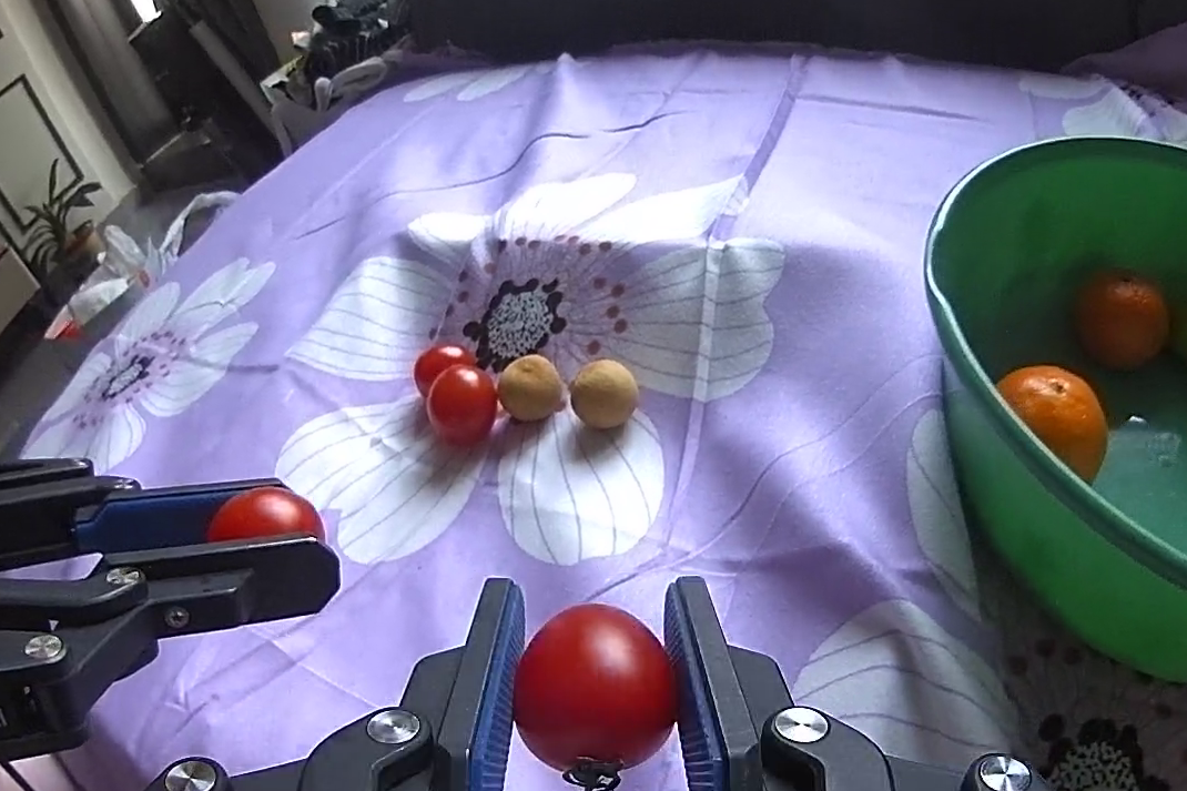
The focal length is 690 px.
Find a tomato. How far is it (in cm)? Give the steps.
Pixel: (465, 398)
Edges: (462, 365), (462, 446)
Span in pixels = 446 - 365 = 81 px
Real span: about 3.2 cm
Distance from the camera = focal length * real span / span in pixels = 690 * 3.2 / 81 = 27.3 cm
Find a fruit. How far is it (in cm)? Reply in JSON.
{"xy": [1056, 404], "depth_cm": 17.1}
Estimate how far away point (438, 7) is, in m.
0.656
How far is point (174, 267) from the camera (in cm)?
50.4
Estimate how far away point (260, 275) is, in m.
0.432
